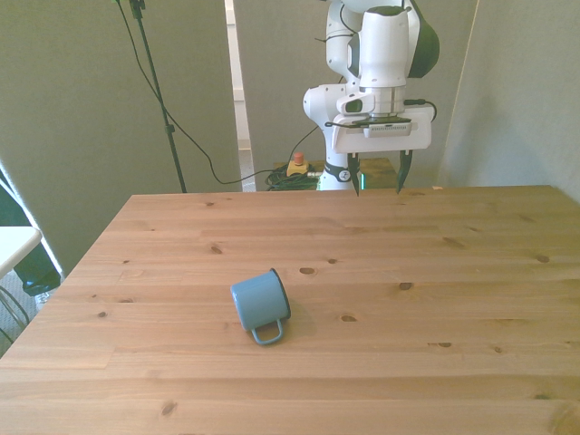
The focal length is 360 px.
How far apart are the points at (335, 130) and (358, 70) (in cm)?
12.2
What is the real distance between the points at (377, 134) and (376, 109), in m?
0.06
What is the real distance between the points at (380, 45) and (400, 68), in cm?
5.4
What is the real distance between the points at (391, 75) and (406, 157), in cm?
16.9
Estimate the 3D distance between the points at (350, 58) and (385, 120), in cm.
14.1
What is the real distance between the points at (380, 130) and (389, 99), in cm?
7.0
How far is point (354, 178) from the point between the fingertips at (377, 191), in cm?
6.4
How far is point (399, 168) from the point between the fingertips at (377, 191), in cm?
6.8
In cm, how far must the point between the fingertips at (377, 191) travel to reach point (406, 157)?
9.4
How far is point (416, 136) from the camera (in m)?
0.70
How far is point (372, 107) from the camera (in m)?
0.66
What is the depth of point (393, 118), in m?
0.68
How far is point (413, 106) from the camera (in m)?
0.69
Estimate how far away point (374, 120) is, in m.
0.68
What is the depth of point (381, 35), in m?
0.60
